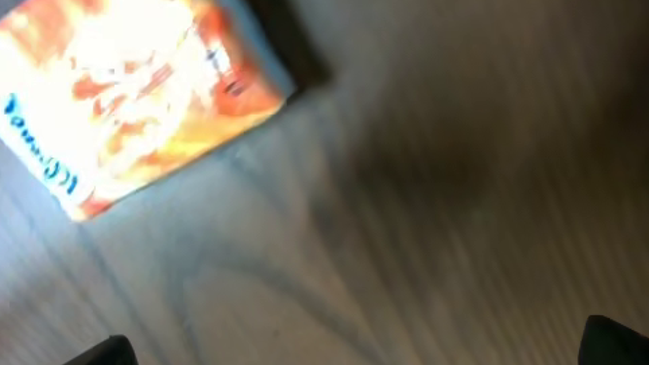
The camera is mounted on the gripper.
- viewer distance to the point at (393, 240): 151 millimetres
- camera depth of the point at (81, 276): 169 millimetres
- viewer distance to the point at (123, 117): 117 millimetres
- the point at (212, 208) distance from the point at (458, 325): 100 millimetres
- the point at (393, 240) / the point at (81, 276) distance: 119 millimetres
- the point at (212, 208) distance from viewpoint: 153 millimetres
